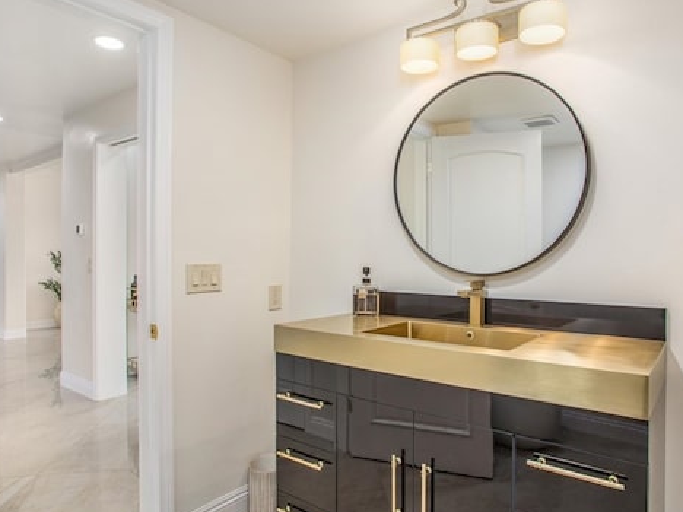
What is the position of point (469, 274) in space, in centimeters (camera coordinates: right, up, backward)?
(52, -8, -176)

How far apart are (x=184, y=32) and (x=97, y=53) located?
1017 millimetres

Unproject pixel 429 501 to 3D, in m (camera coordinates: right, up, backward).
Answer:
(0.26, -0.71, -1.28)

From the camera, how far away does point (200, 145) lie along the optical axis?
6.54ft

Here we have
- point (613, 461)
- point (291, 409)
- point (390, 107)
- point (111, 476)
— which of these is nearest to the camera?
point (613, 461)

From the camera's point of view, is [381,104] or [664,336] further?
[381,104]

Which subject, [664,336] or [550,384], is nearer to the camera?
[550,384]

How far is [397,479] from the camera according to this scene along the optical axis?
1.34 meters

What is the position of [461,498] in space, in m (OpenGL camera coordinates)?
(0.34, -0.67, -1.21)

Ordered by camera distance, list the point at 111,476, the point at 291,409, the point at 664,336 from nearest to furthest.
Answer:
the point at 664,336, the point at 291,409, the point at 111,476

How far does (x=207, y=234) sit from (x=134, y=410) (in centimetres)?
234

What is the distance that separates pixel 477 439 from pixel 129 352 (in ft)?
14.1

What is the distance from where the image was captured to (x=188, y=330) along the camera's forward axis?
6.42 feet

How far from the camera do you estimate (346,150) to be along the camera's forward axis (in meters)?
2.16

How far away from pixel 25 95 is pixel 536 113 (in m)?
3.59

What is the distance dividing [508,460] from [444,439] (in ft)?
0.61

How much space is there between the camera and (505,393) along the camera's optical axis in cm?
111

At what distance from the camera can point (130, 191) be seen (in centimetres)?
409

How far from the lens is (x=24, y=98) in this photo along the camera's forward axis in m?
3.51

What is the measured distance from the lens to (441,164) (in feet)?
6.08

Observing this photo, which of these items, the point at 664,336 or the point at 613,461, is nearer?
the point at 613,461

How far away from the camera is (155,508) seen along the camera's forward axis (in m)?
1.84

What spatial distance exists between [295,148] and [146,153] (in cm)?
76
